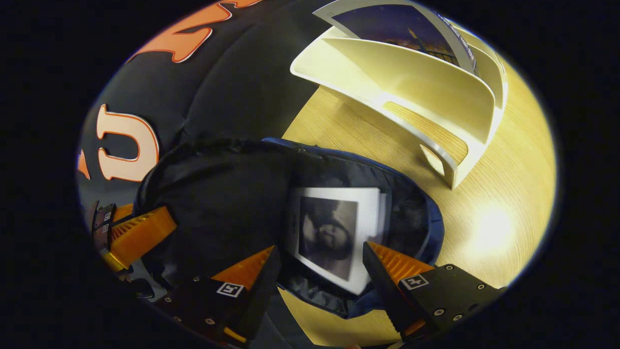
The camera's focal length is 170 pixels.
**Estimate the camera's range to point x=222, y=80. Use metres.**
0.241 metres

**distance camera point x=279, y=126
Use metres.**
0.415 metres

**In terms of depth, which comes first from the camera: point x=284, y=66 or point x=220, y=72?**
point x=220, y=72

**Quick sanity check: point x=276, y=124 more than 0.7 metres out from the camera?**
no

